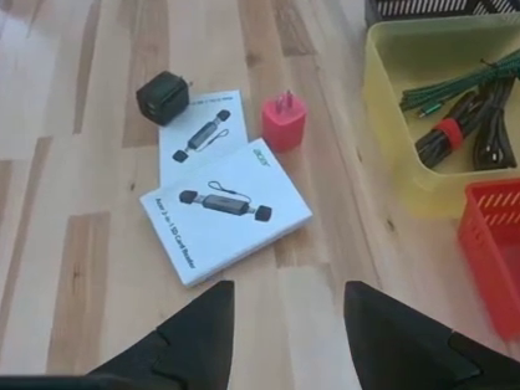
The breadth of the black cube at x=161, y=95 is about 0.05 m.
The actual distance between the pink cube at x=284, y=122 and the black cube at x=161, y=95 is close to 0.11 m.
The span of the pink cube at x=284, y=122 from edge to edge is 0.04 m.
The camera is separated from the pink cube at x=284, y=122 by 0.36 m.
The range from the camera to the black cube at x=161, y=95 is 0.37 m.
